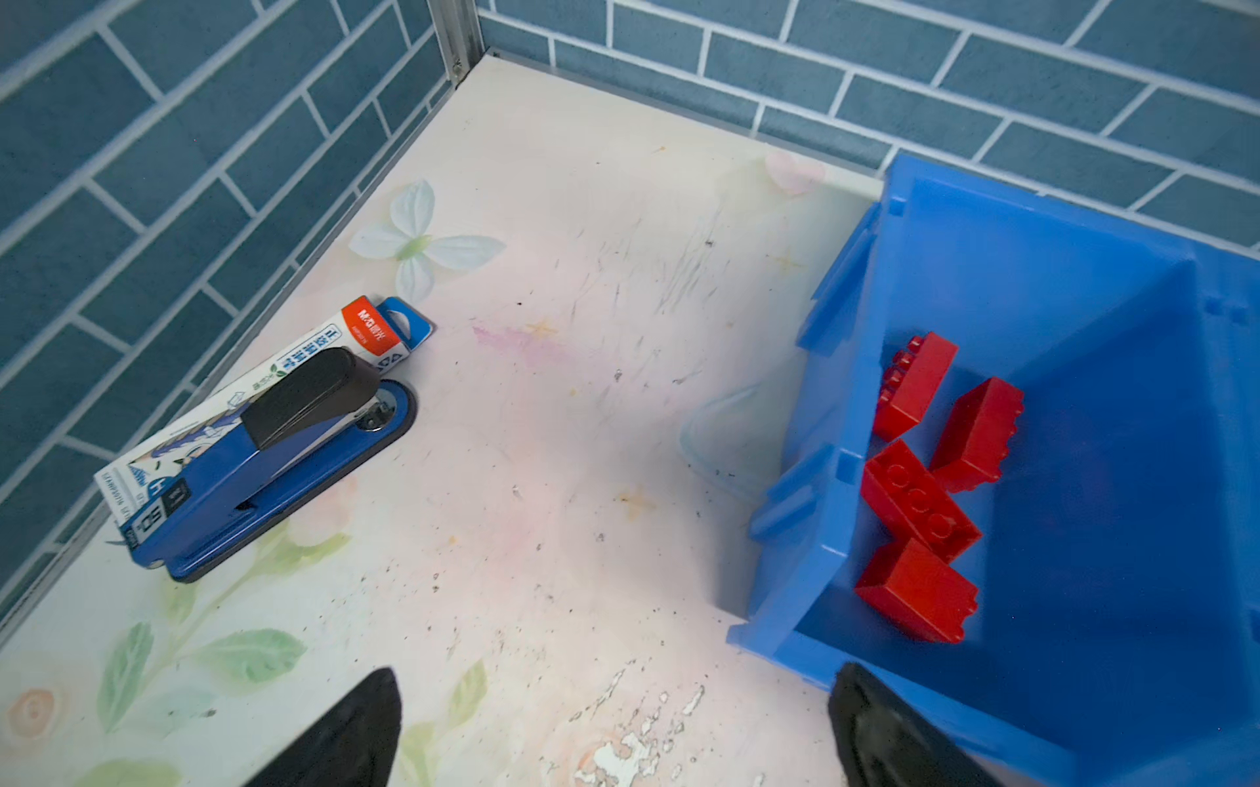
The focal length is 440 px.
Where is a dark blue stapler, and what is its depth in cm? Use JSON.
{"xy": [321, 422], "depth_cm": 24.6}
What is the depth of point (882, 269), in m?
0.20
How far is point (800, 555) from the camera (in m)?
0.17
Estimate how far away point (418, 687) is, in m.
0.23
